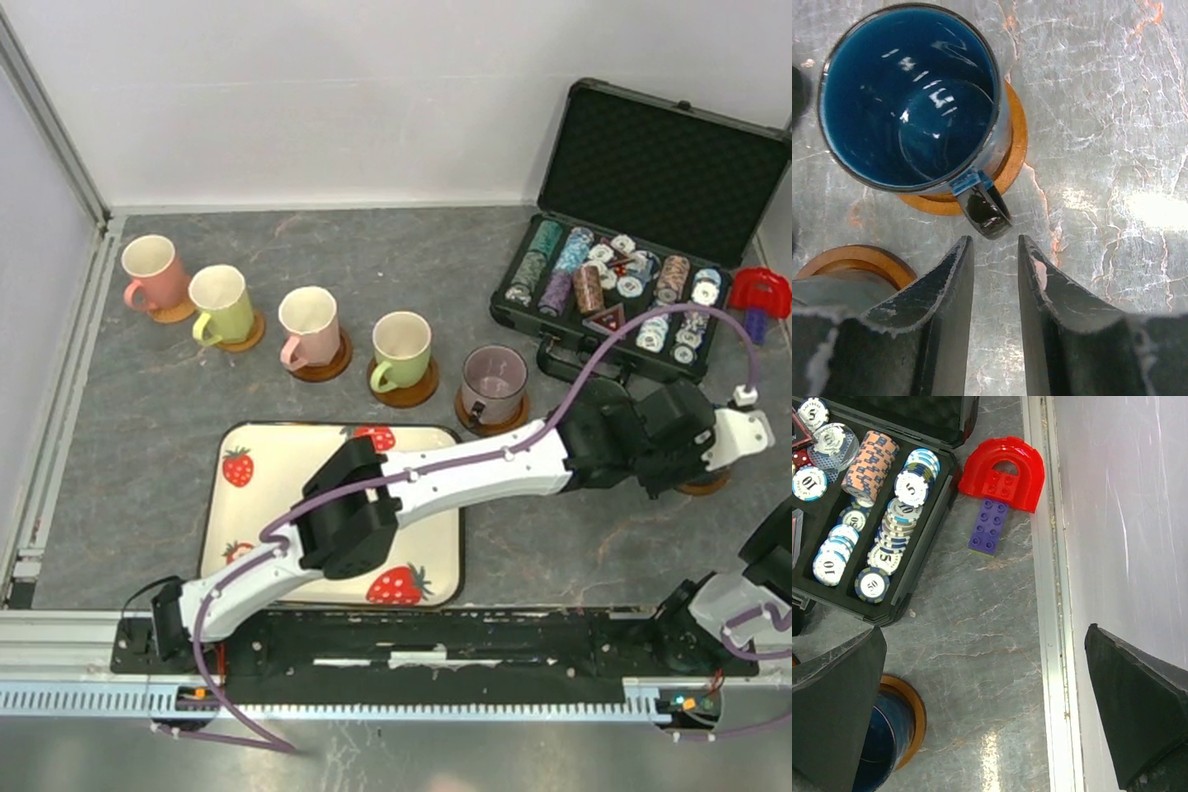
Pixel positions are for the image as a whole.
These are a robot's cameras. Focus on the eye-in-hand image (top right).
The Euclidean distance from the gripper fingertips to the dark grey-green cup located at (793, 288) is 10.6 cm.
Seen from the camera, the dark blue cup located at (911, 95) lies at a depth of 21.9 cm.
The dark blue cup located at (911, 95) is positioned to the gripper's left.
